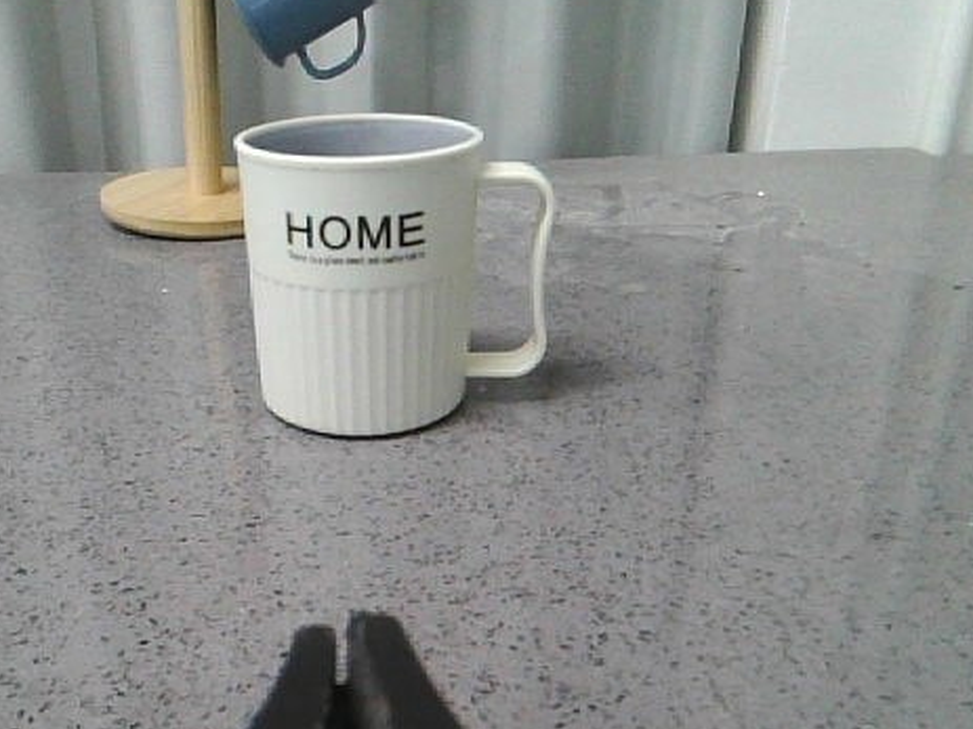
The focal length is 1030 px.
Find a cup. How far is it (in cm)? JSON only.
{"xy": [360, 200], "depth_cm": 29.9}
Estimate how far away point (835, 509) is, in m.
0.294
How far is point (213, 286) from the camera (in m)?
0.515
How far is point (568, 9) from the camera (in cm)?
71.1
